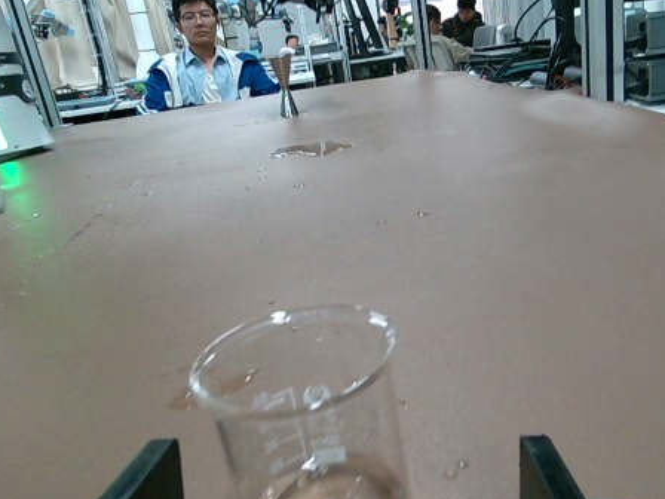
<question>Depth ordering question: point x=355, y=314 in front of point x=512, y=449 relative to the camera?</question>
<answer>no</answer>
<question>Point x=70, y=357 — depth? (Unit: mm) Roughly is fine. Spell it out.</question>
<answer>three hundred one millimetres</answer>
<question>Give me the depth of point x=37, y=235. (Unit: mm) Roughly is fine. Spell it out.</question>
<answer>five hundred fifty-one millimetres</answer>
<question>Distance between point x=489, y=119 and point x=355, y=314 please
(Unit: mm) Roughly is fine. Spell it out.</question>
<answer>five hundred sixty-five millimetres</answer>
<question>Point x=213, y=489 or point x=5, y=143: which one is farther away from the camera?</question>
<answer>point x=5, y=143</answer>
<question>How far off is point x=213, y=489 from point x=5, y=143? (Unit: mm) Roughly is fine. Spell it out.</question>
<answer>one thousand one hundred thirty-four millimetres</answer>
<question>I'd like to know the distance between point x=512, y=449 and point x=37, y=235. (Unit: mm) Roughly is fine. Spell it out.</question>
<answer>four hundred ninety-nine millimetres</answer>
